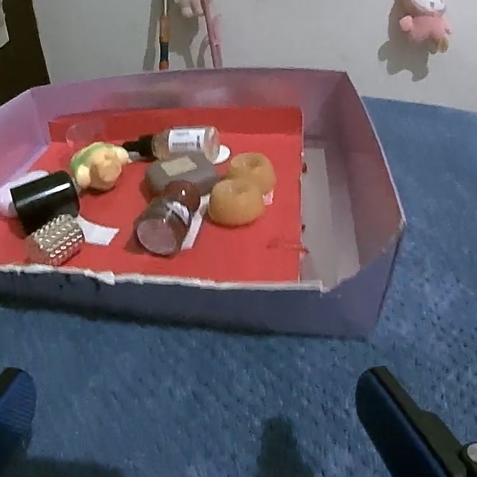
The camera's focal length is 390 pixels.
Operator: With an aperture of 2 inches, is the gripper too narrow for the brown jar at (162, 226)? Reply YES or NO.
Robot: NO
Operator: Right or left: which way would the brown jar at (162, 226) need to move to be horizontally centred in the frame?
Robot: right
